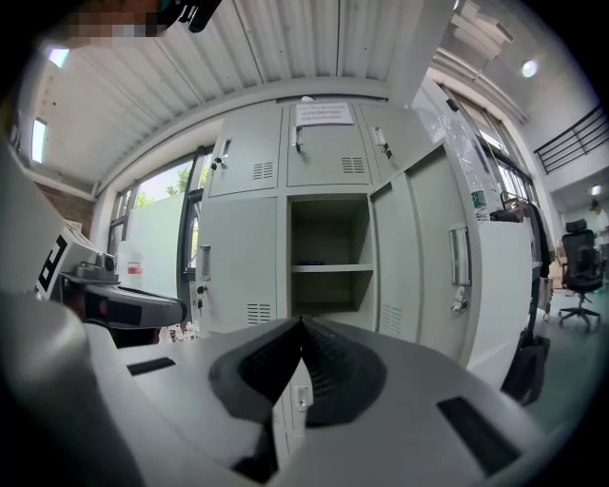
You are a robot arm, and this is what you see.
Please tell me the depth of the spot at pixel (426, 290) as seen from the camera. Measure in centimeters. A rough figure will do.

Looks like 22 centimeters.

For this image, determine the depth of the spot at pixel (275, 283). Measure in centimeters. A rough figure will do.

Approximately 39 centimeters.

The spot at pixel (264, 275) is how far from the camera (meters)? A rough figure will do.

The camera is 0.39 meters from the spot at pixel (264, 275).

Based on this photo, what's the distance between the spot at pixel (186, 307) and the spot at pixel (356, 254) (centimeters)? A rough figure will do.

Straight line: 62 centimeters.

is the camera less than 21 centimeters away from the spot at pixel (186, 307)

Yes

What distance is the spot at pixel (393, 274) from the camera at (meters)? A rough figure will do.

The depth is 0.31 meters.

